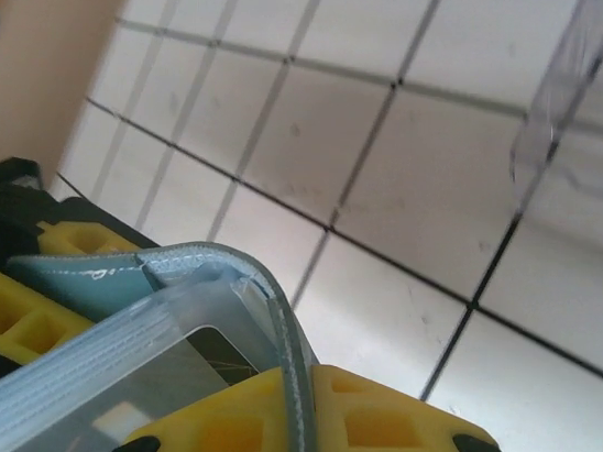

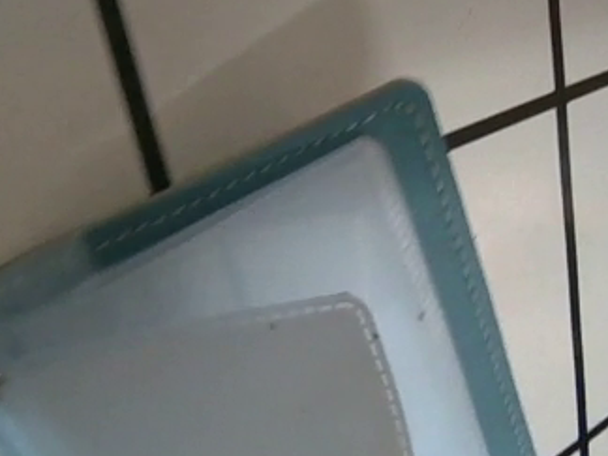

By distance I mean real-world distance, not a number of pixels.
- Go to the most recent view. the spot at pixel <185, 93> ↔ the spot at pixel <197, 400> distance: 0.05 m
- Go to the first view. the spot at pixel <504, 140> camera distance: 0.23 m
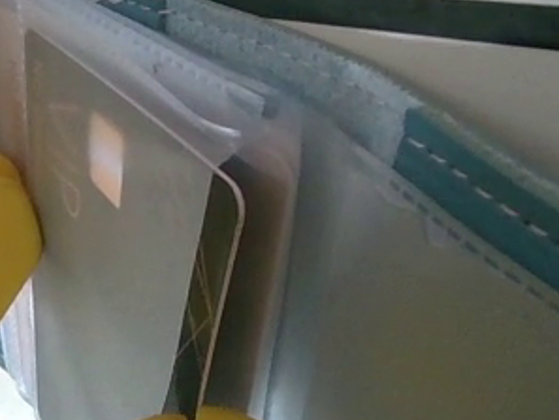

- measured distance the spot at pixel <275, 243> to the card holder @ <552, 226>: 0.03 m
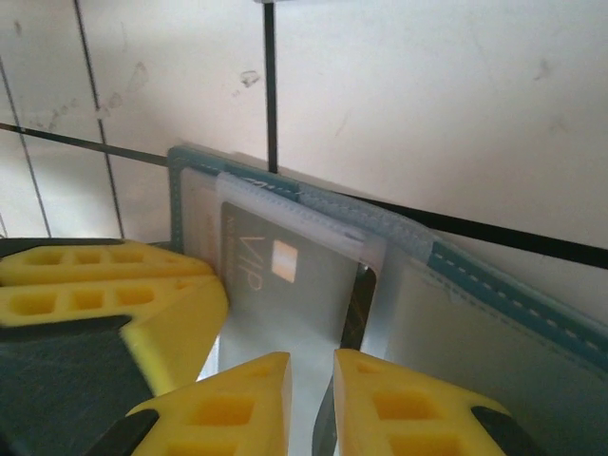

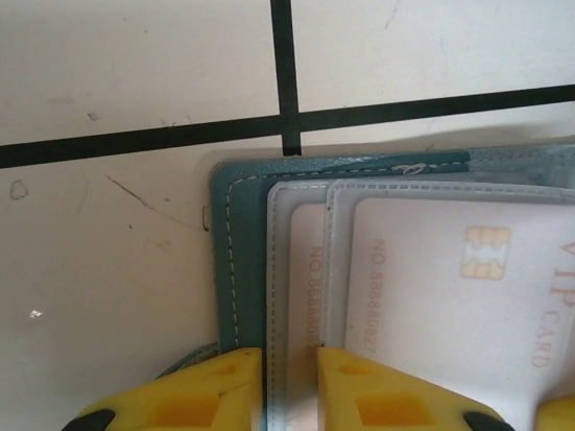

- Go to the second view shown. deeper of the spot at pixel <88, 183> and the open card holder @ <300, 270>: The open card holder @ <300, 270>
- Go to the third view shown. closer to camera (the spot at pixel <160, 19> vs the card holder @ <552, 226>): The card holder @ <552, 226>
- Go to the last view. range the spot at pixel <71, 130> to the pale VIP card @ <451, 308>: 0.08 m
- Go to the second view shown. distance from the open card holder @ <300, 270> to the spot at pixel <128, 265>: 0.03 m
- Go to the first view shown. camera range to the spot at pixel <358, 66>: 0.29 m
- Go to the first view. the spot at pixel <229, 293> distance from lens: 0.11 m
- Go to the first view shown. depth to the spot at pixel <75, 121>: 0.54 m
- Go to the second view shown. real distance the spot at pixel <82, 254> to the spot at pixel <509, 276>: 0.10 m
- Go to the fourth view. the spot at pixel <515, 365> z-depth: 0.08 m
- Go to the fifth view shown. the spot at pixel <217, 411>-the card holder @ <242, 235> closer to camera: The spot at pixel <217, 411>
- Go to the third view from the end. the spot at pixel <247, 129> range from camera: 0.09 m
